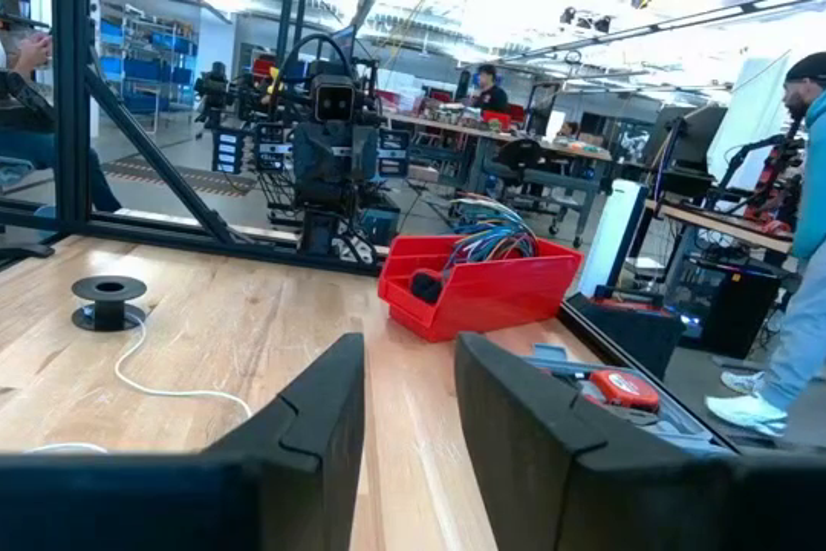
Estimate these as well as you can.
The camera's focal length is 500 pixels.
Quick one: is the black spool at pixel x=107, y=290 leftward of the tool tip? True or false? true
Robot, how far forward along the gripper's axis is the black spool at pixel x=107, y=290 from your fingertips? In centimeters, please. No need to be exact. 35 centimeters
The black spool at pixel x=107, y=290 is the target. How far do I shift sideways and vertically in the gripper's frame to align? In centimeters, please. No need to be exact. 26 centimeters to the left and 13 centimeters down
